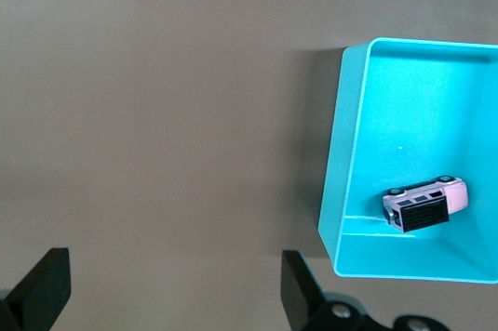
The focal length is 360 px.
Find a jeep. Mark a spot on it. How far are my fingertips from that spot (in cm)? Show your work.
Where the fingertips would meet: pixel (179, 257), depth ~ 16.4 cm
Jeep: pixel (426, 203), depth ~ 52.2 cm
Ahead = object depth - fingertip depth = 52.2 - 16.4 = 35.8 cm
Right of the fingertips ~ 33.8 cm
Down from the fingertips ~ 5.2 cm
Total distance = sqrt(ahead**2 + right**2 + down**2) = sqrt(35.8**2 + 33.8**2 + 5.2**2) = 49.5 cm
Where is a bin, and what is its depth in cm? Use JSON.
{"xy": [350, 144], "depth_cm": 44.5}
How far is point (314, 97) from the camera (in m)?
0.534
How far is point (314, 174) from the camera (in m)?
0.561
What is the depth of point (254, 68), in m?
0.523
